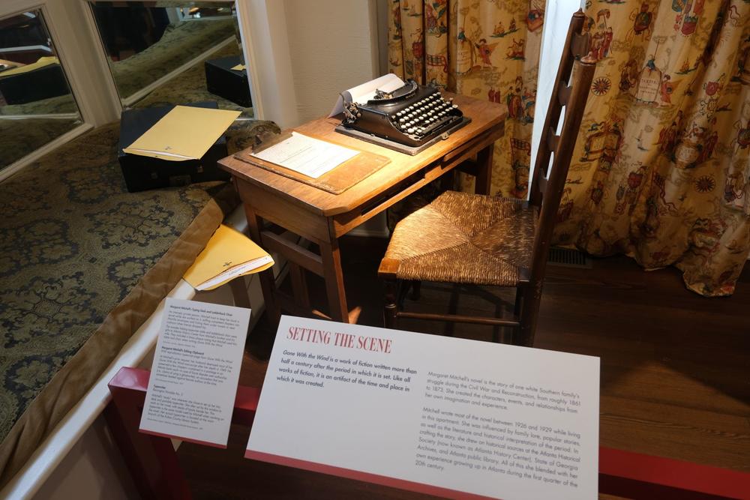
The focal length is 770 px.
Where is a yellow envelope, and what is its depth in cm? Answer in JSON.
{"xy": [184, 134], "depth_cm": 194.1}
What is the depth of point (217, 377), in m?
1.218
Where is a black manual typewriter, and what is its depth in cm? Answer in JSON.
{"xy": [403, 118], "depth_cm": 186.3}
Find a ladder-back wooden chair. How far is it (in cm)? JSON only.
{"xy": [497, 219], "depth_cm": 191.2}
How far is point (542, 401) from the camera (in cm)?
112.6
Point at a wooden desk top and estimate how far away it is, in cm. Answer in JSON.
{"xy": [381, 178], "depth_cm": 171.8}
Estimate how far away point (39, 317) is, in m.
1.569
